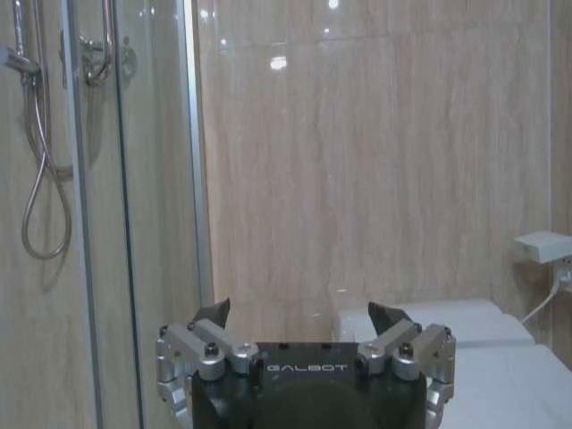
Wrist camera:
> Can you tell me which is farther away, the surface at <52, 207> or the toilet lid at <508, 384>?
Comparing the surface at <52, 207> with the toilet lid at <508, 384>, the object at greater depth is the surface at <52, 207>.
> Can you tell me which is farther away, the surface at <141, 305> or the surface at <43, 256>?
Comparing the surface at <141, 305> with the surface at <43, 256>, the object at greater depth is the surface at <43, 256>.
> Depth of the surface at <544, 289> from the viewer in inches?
Relative to the camera, the surface at <544, 289> sits at a depth of 35.0 inches.
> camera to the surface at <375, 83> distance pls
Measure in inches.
The distance from the camera to the surface at <375, 83> is 34.1 inches.
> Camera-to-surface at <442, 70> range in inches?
The surface at <442, 70> is at a depth of 33.8 inches.
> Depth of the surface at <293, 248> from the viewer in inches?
In this image, the depth of the surface at <293, 248> is roughly 35.2 inches.
